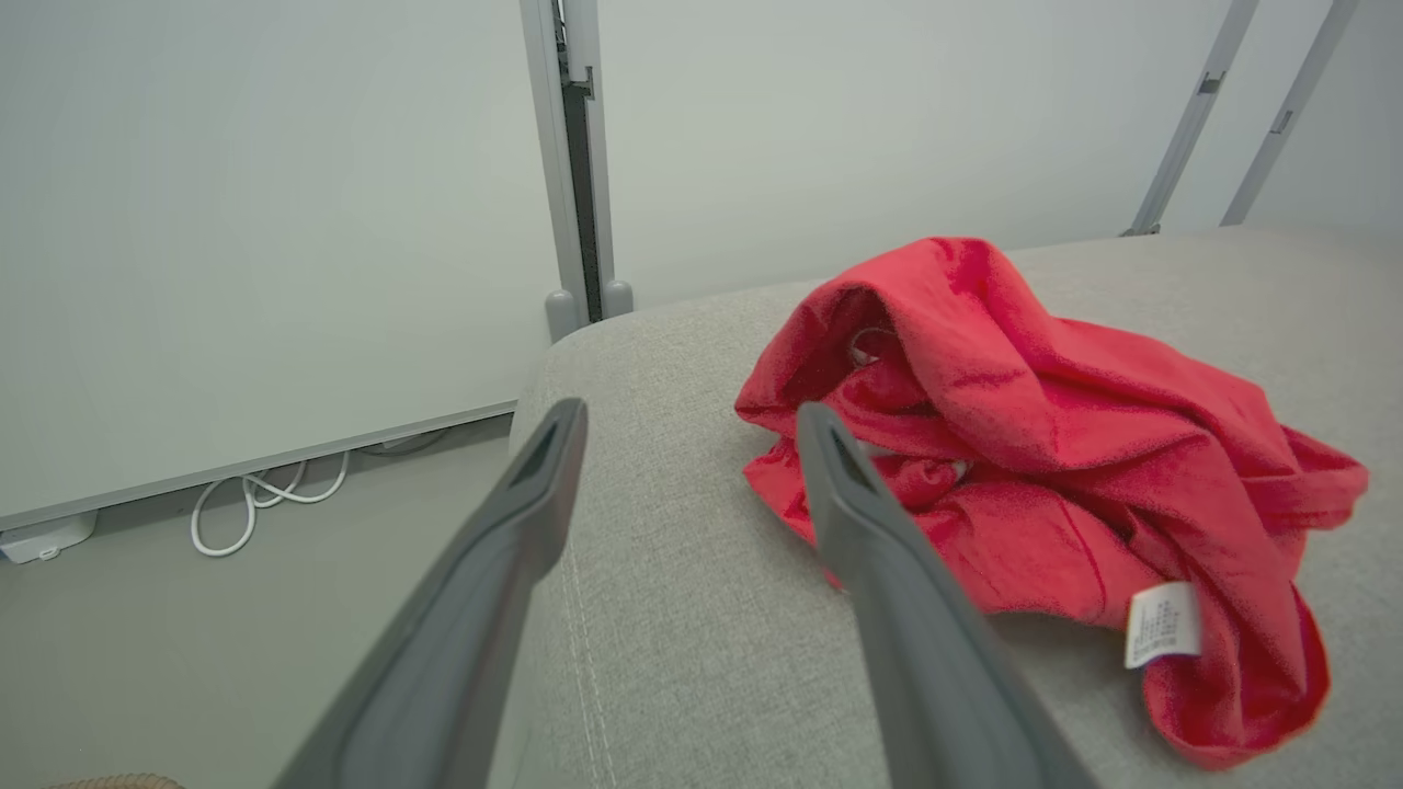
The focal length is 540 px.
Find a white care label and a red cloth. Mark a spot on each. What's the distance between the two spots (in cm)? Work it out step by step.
White care label: pixel (1156, 633), depth ≈ 16.3 cm
Red cloth: pixel (1142, 483), depth ≈ 17.4 cm
Difference in the image plane ≈ 4.7 cm
Depth difference = 17.4 - 16.3 = 1.1 cm
Straight-line distance = √(difference in the image plane² + depth difference²) = √(4.7² + 1.1²) = 4.8 cm
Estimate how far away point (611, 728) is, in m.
0.205
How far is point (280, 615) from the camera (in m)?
0.597
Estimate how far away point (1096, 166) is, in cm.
92.2
